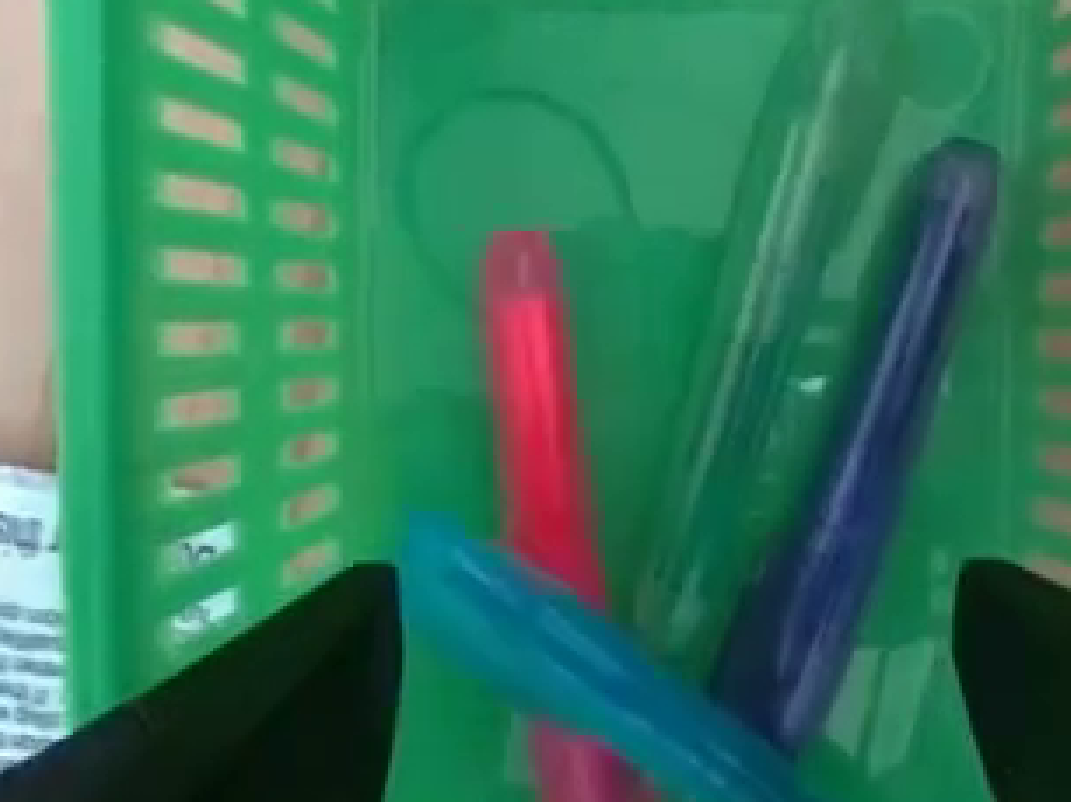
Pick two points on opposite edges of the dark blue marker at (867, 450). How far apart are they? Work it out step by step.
Actual size ≈ 8.0 cm
Edge pixels: (754, 731), (990, 147)
Size in the image = √((990 - 754)² + (731 - 147)²) = 630 px
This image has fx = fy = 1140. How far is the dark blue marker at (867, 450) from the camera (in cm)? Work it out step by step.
Distance = focal length × actual size / size in the image = 1140 × 8.0 / 630 = 14.5 cm
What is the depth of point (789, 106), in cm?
14.8
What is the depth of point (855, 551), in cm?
14.2
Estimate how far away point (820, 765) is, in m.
0.155
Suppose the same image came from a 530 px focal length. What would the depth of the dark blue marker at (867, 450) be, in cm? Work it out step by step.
Distance = focal length × actual size / size in the image = 530 × 8.0 / 630 = 6.7 cm
